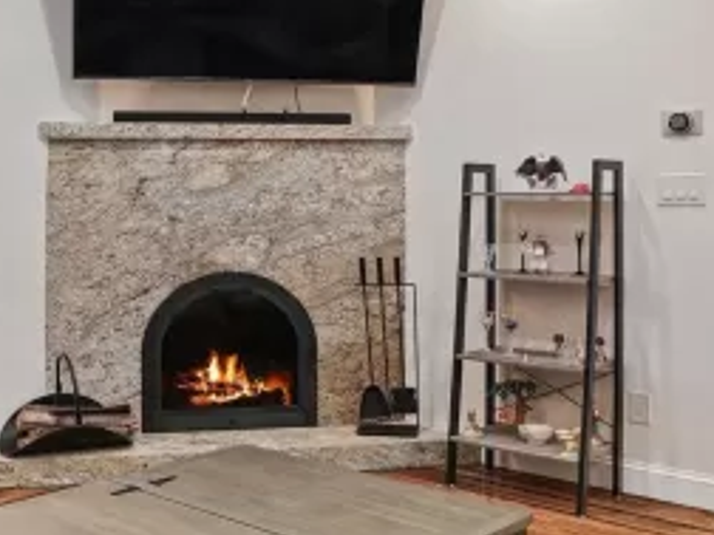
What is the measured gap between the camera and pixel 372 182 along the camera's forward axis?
4.79 metres

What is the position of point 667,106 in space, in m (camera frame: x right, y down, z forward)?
(1.21, -0.65, 4.13)

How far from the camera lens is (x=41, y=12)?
4261 mm

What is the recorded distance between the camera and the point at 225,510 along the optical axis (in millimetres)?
2489

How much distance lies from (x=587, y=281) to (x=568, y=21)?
43.9 inches

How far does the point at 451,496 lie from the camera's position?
2.68 meters

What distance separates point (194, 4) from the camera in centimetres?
435

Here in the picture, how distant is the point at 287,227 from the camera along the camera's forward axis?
466 centimetres

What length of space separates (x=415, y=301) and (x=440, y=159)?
0.68m

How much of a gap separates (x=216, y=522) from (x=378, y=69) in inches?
108

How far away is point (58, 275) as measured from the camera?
14.3 feet

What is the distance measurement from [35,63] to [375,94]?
1612mm

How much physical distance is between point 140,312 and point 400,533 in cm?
243

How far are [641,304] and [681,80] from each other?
0.91 m

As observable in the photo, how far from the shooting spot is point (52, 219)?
4.33 meters

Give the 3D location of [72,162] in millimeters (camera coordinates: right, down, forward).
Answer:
(-1265, -466, 4334)

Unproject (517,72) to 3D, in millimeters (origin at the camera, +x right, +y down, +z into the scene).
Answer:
(685, -869, 4490)

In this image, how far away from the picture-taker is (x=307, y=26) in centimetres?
453
